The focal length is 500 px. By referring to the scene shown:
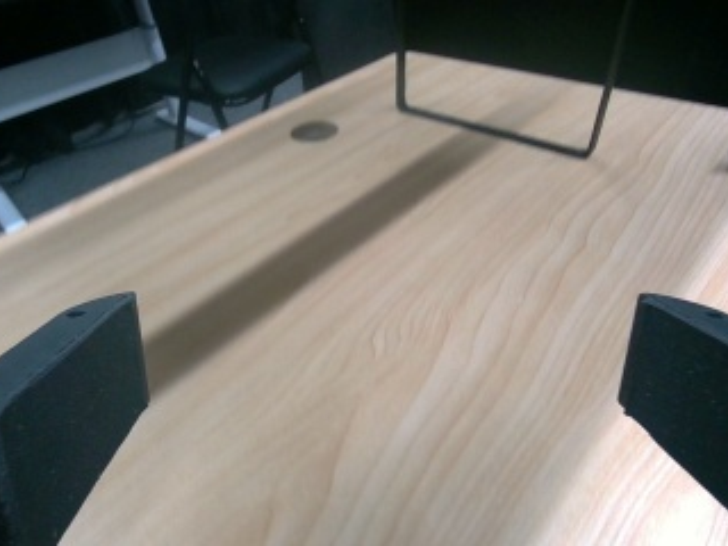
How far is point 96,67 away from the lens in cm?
188.7

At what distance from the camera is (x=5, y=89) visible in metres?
1.707

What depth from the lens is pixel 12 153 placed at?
2.026 meters

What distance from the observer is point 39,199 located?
1.769 metres

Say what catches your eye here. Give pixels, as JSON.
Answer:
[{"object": "bench", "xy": [506, 126]}]

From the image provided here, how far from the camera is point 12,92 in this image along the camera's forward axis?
1726 mm
